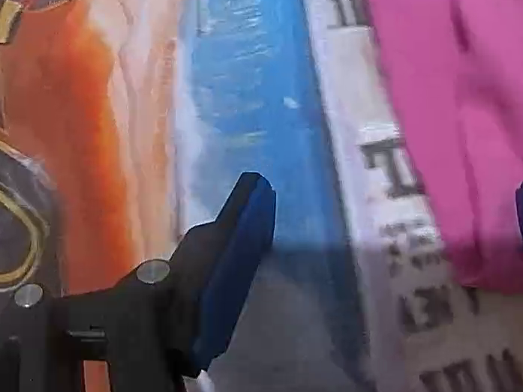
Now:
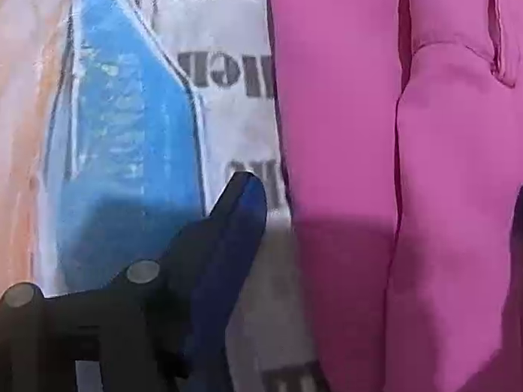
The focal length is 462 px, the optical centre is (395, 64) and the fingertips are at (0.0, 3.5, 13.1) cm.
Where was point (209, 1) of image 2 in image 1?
out of view
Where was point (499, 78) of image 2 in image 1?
out of view
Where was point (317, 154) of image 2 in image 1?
[392, 8]
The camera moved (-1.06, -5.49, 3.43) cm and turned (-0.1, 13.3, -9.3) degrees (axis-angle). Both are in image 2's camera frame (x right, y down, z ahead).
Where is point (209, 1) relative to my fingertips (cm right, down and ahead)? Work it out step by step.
Same point in image 1: out of view, so can't triangulate
Estimated depth ≈ 14.2 cm
Right of the camera ≈ -6.1 cm
Down from the camera ≈ -2.1 cm
Offset = (right, down, depth) − fingertips = (-6.1, -2.1, 14.2) − (0.0, 3.5, 13.1) = (-6.1, -5.6, 1.1) cm
Between the fingers? no
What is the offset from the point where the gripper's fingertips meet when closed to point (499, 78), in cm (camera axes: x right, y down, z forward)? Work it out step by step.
Same point in image 1: out of view, so can't triangulate
Estimated depth ≈ 13.2 cm
Right of the camera = (x − centre x) × depth ÷ focal length = (499 − 395) × 13.2 ÷ 462 = 3.0 cm
Down from the camera = (y − centre y) × depth ÷ focal length = (78 − 64) × 13.2 ÷ 462 = 0.4 cm
Offset = (right, down, depth) − fingertips = (3.0, 0.4, 13.2) − (0.0, 3.5, 13.1) = (3.0, -3.1, 0.1) cm
Between the fingers? no
